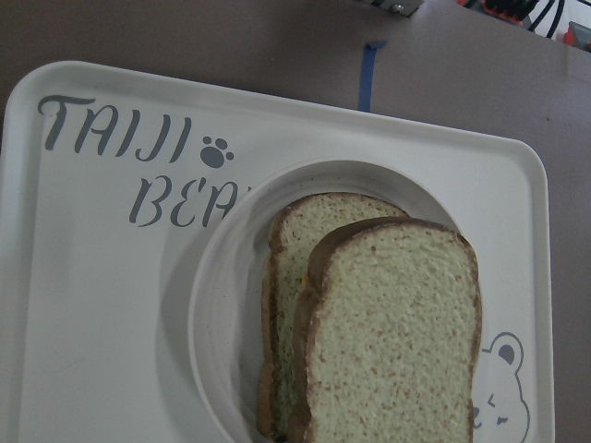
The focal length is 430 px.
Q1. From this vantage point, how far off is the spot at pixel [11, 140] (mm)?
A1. 218

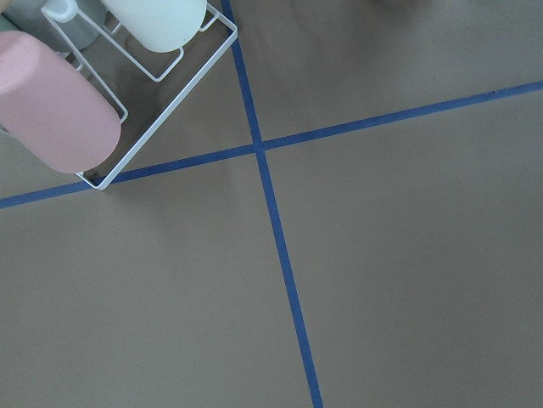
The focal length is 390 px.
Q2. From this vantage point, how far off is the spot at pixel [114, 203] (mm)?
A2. 411

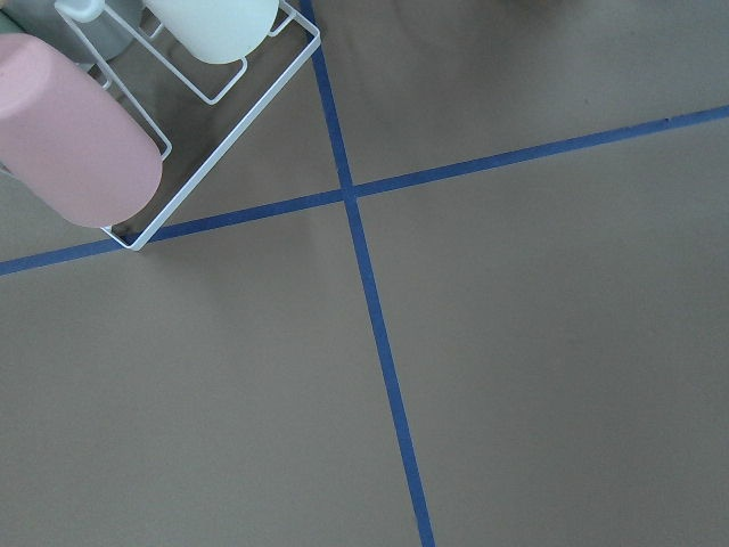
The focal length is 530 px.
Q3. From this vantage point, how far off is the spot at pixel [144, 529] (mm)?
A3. 390

